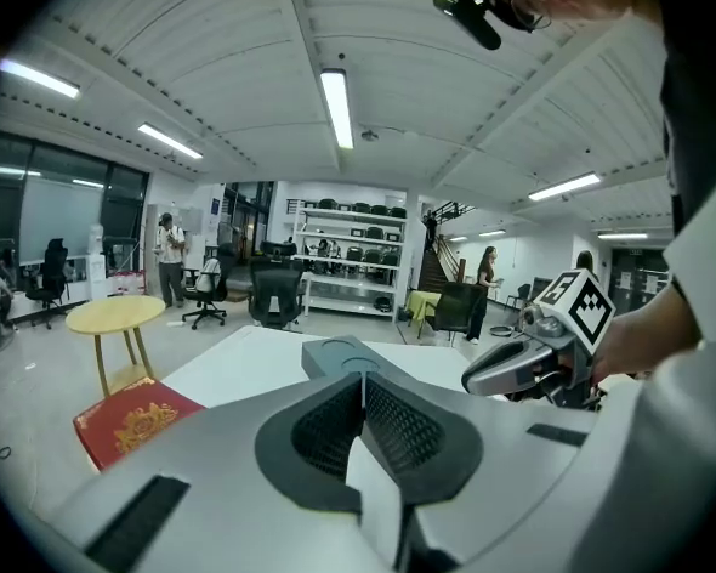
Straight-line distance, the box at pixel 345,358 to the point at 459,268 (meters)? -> 5.65
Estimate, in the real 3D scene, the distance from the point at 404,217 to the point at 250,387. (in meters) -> 3.38
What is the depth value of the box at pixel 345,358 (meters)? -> 0.40
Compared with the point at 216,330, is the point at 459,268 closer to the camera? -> No.
